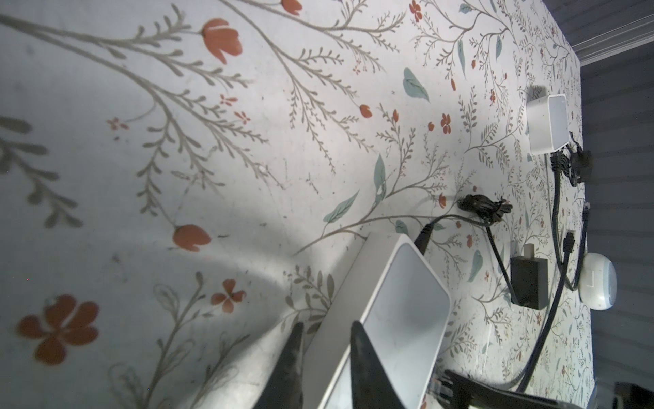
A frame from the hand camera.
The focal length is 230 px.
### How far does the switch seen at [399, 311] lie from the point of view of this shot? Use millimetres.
117 millimeters

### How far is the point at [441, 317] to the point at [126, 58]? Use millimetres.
186 millimeters

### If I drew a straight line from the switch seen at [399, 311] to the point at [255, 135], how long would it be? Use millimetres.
106 millimeters

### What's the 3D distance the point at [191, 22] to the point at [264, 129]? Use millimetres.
43 millimeters

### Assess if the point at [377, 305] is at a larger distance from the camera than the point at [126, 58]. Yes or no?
Yes

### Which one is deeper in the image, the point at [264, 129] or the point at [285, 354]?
The point at [264, 129]

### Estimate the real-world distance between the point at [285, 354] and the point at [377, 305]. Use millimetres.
50 millimeters

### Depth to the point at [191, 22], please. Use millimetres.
87 millimeters

